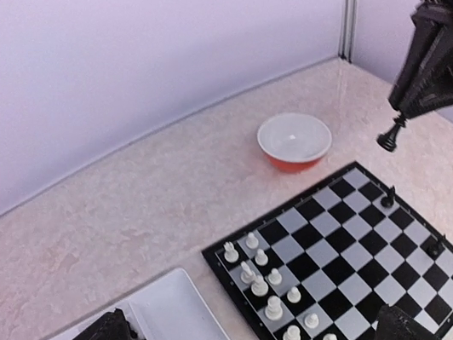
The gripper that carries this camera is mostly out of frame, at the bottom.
* **left/right shift for the board at (x=354, y=255) (mm):** right by 137
* **the white tray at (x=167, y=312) along-axis offset from the jaw tips (mm):** 174
* **the white tray horizontal offset from tool tip (mm):** left by 99
